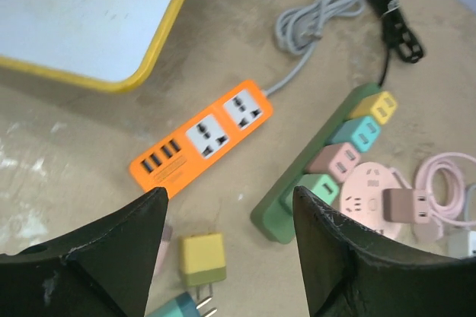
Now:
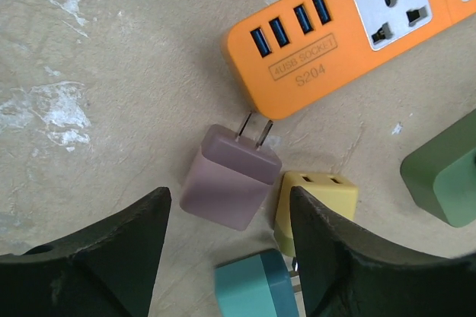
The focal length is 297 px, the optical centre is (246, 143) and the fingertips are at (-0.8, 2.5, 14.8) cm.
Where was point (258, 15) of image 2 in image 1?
[144, 154]
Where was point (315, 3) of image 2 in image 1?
[171, 143]
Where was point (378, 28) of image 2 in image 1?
[205, 148]
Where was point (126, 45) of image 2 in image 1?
[71, 181]
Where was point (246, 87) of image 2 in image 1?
[143, 189]
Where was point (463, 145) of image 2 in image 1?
[274, 196]
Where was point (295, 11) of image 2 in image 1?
[162, 149]
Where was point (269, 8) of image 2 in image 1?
[148, 150]
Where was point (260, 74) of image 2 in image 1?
[150, 181]
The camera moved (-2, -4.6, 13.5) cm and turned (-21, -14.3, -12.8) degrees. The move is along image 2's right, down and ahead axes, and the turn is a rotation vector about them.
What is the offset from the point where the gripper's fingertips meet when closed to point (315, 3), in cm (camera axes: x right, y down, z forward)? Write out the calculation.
In image 1: (171, 143)
Lens distortion: small
Without the rotation = (171, 143) rotated by (21, 14.3, 12.8) degrees = (259, 22)
Shift in x = 259 - 315 = -56 px
Pixels from centre = 259 - 246 = 13 px
Depth = (focal length × move right - pixels from centre × move ahead) / shift = (297 × (-2) - 13 × 13.5) / (-56) = (-594 - 175.5) / (-56) = -769.5 / (-56) = 13.7 cm
Right of the camera = (x - centre x) × depth / focal length = (315 - 246) × 13.7 / 297 = 3.2 cm
Down from the camera = (y - centre y) × depth / focal length = (3 - 143) × 13.7 / 297 = -6.5 cm
Offset = (right, down, depth) - fingertips = (3.2, -6.5, 13.7) - (-0.8, 2.5, 14.8) = (4.0, -9.0, -1.1) cm
If I closed now, would that point be between the fingertips? no
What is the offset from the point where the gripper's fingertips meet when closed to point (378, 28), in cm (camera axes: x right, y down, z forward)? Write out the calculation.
In image 1: (205, 148)
Lens distortion: small
Without the rotation = (205, 148) rotated by (21, 14.3, 12.8) degrees = (292, 34)
Shift in x = 292 - 378 = -86 px
Pixels from centre = 292 - 246 = 46 px
Depth = (focal length × move right - pixels from centre × move ahead) / shift = (297 × (-2) - 46 × 13.5) / (-86) = (-594 - 621) / (-86) = -1215 / (-86) = 14.1 cm
Right of the camera = (x - centre x) × depth / focal length = (378 - 246) × 14.1 / 297 = 6.3 cm
Down from the camera = (y - centre y) × depth / focal length = (28 - 143) × 14.1 / 297 = -5.5 cm
Offset = (right, down, depth) - fingertips = (6.3, -5.5, 14.1) - (-0.8, 2.5, 14.8) = (7.1, -8.0, -0.7) cm
If I closed now, would that point be between the fingertips? no
